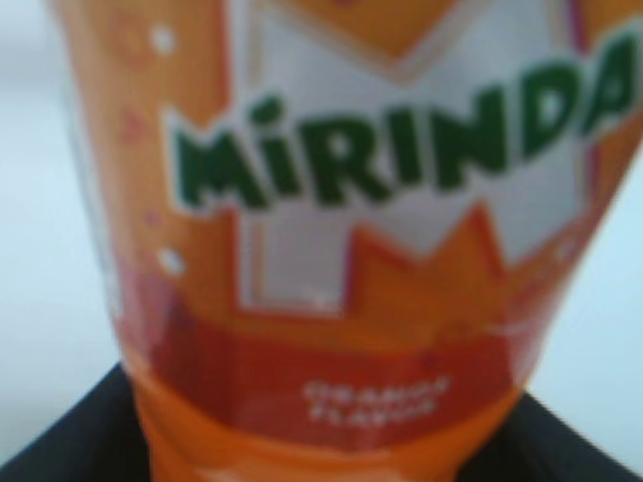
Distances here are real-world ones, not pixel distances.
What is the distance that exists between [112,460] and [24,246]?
14.5cm

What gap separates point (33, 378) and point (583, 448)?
0.494 feet

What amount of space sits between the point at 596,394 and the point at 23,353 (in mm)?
175

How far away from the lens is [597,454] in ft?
0.284

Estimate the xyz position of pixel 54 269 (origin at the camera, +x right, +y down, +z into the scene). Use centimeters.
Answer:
(-9.0, 1.0, 20.9)

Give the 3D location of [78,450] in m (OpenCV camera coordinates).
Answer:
(-0.032, 0.028, 0.084)

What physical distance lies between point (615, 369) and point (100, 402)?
0.564ft

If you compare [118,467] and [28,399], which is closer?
[118,467]

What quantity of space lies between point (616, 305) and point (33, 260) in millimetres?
203

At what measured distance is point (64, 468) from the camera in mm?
80

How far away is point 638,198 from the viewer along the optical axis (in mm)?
268

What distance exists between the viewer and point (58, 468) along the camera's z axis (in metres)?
0.080

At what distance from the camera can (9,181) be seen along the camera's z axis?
23.8 cm

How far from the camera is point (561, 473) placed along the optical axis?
0.081 m

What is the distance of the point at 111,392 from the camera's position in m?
0.099

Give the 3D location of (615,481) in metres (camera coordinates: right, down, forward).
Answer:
(0.035, 0.029, 0.080)

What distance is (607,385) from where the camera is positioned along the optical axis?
20.5cm

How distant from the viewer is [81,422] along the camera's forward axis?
9.1 centimetres

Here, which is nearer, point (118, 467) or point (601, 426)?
point (118, 467)
